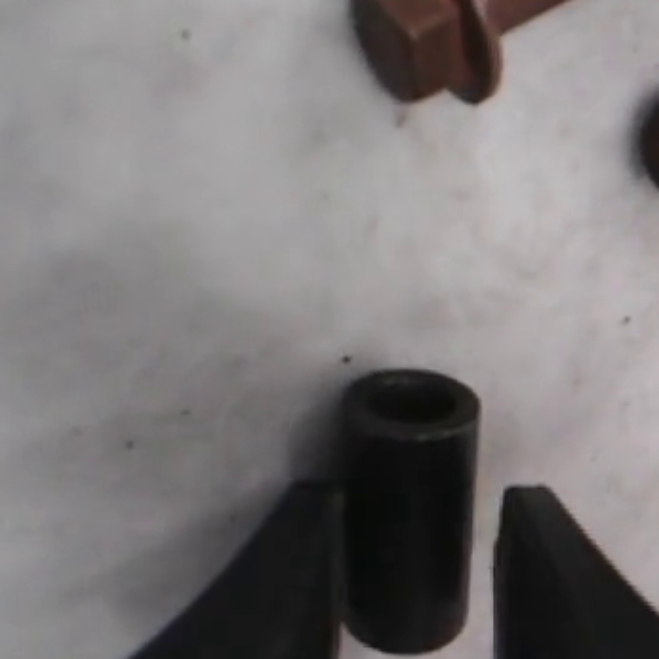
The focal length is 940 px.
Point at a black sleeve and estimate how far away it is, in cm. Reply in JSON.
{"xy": [408, 458], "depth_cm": 11.1}
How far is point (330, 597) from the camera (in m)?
0.107
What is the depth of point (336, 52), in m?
0.104
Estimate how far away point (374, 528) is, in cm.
11.6
